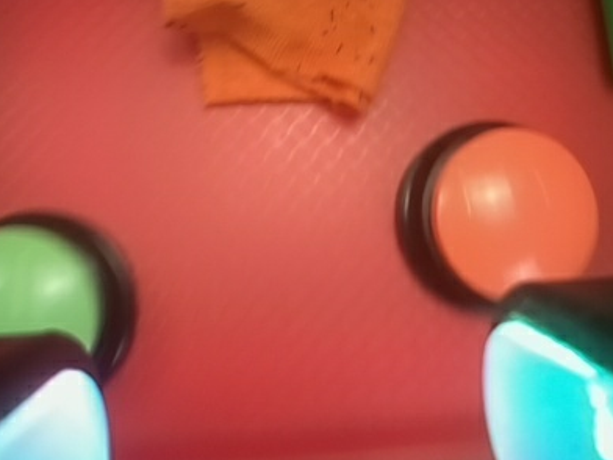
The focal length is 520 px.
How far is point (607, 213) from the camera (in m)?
0.24
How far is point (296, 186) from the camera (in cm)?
23.8
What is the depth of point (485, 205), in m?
0.21
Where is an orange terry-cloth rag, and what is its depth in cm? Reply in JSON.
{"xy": [291, 3], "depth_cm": 22.3}
